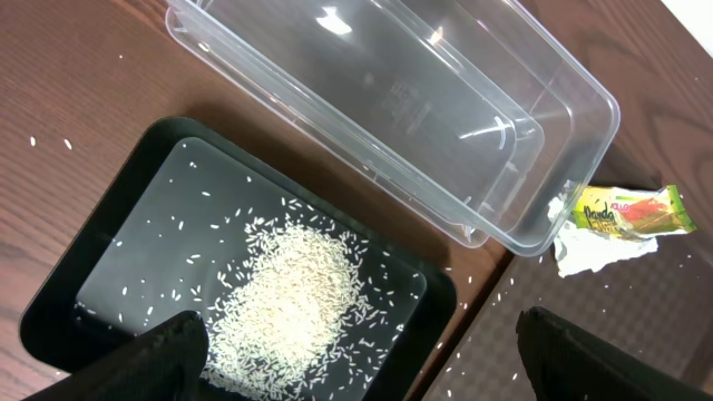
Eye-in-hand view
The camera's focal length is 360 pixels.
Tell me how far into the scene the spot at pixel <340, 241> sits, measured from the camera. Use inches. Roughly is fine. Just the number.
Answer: 12
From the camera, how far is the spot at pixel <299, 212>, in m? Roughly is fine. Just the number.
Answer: 0.30
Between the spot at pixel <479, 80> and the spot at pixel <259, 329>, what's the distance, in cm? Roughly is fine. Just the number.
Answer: 29
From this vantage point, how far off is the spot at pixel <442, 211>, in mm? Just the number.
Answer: 327
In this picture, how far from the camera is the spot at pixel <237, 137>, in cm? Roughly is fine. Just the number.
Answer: 29
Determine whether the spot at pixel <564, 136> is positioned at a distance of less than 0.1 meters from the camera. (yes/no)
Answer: no
